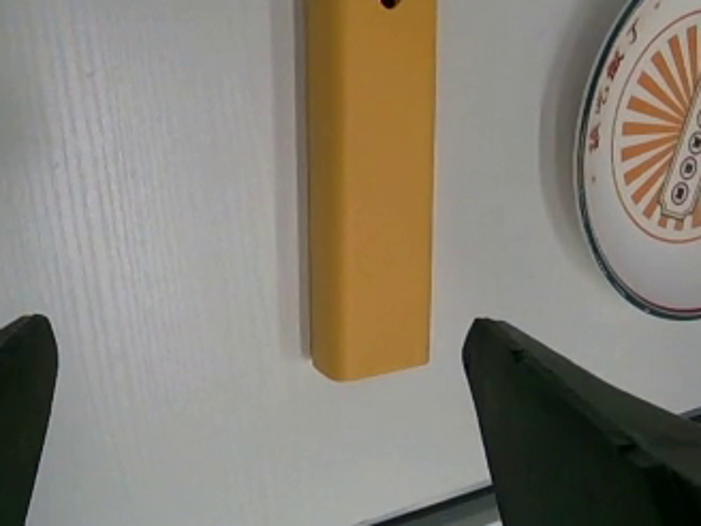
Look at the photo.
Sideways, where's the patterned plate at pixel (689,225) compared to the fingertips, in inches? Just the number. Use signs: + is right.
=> 8.9
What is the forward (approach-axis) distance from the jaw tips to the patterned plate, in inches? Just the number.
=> 8.5
